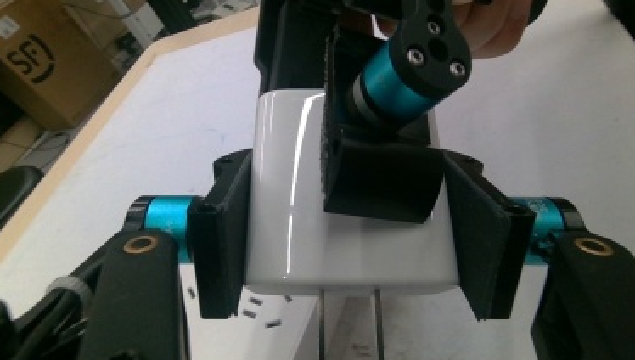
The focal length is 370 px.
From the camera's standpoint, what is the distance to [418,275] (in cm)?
8.7

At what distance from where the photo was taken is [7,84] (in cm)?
197.7

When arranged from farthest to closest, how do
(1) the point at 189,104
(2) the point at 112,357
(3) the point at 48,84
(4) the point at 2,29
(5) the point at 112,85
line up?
(5) the point at 112,85, (3) the point at 48,84, (4) the point at 2,29, (1) the point at 189,104, (2) the point at 112,357

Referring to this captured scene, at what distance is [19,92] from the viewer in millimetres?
2020

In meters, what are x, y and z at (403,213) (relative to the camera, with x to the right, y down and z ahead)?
(0.020, 0.008, 0.087)

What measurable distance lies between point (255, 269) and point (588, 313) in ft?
0.212

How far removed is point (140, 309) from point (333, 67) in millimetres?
65

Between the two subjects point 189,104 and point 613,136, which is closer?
point 613,136

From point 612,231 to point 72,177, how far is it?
45.2 centimetres

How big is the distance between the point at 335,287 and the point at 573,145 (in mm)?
184

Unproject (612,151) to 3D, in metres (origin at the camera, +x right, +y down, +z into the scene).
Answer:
(0.154, -0.015, 0.194)

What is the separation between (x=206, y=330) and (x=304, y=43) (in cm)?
13.9

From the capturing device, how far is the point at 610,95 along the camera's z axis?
0.216 m

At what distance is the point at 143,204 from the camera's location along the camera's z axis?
0.086 m

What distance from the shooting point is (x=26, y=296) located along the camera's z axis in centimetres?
28.5

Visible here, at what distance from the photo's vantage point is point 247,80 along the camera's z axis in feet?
1.261

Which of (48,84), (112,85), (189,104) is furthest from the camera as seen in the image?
(112,85)

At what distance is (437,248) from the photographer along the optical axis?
8.8cm

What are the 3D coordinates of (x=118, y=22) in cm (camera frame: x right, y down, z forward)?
(-133.9, -105.5, 241.8)

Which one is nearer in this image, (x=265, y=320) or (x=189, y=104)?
(x=265, y=320)

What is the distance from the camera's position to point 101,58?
7.703 ft

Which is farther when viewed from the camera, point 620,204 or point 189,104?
point 189,104

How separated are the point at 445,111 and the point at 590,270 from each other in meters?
0.204
